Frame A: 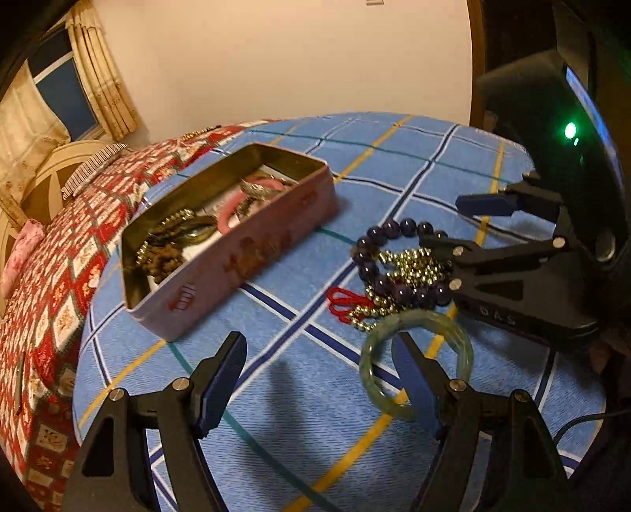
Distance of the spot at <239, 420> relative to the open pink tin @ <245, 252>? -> My estimate is 4.5 in.
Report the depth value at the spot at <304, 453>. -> 4.0 in or so.
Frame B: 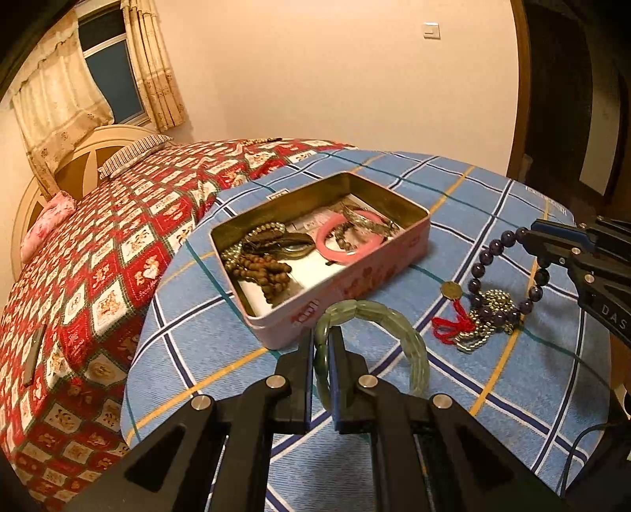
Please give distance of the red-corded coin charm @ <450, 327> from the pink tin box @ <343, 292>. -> Best guess: 3.8 in.
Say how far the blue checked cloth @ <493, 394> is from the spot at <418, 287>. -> About 4.8 in apart.
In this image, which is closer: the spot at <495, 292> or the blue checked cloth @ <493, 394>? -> I'd say the blue checked cloth @ <493, 394>.
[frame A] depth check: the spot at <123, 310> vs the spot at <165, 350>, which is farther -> The spot at <123, 310> is more distant.
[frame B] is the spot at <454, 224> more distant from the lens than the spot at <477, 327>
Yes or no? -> Yes
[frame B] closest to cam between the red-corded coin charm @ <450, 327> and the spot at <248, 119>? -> Should be the red-corded coin charm @ <450, 327>.
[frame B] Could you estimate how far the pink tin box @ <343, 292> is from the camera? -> Looks like 7.7 in.
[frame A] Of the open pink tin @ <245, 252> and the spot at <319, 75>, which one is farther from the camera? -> The spot at <319, 75> is further away.
